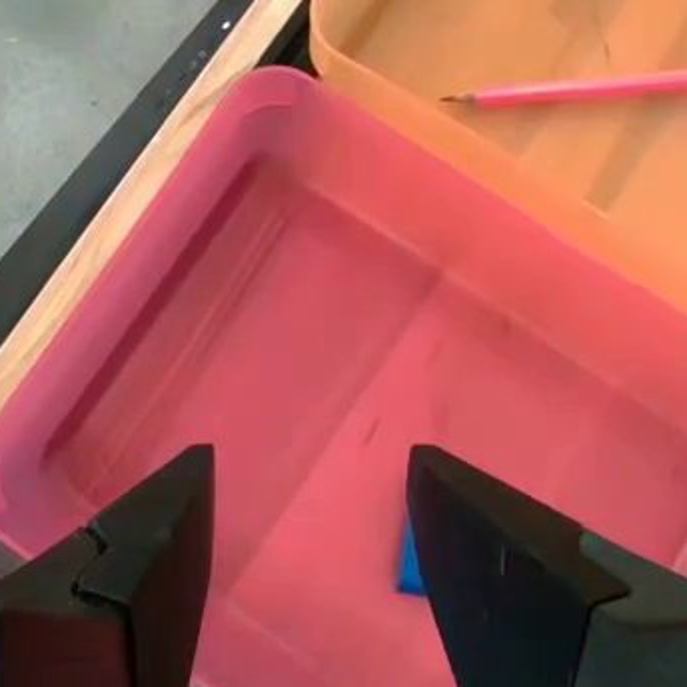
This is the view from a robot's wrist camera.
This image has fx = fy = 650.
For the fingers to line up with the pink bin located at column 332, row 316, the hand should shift 1.8 centimetres right.
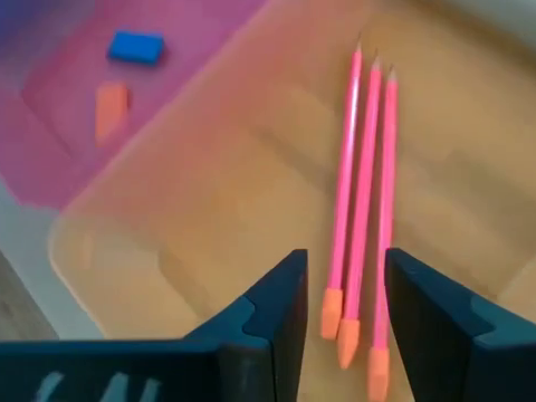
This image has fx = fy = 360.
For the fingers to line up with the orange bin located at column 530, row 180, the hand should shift 10.8 centimetres right.
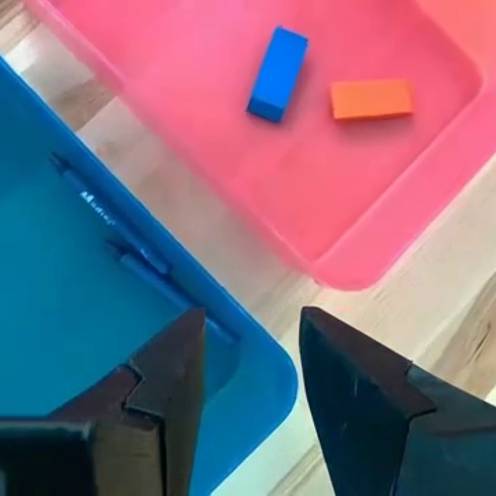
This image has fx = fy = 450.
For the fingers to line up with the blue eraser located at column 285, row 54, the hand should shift 2.6 centimetres right.
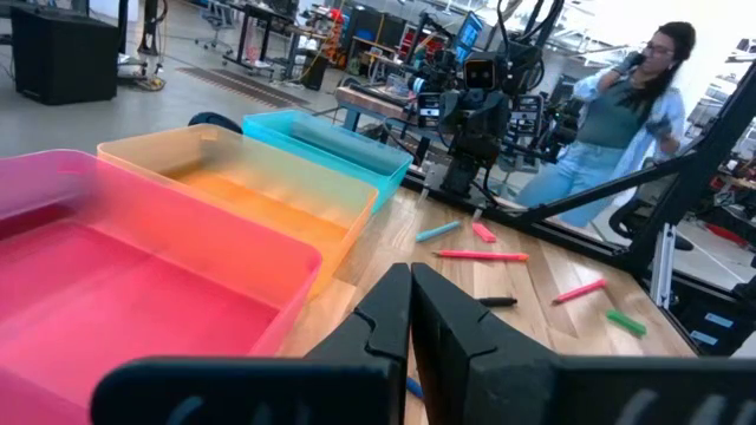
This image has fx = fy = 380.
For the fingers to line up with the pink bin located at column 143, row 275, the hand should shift 21.1 centimetres left.
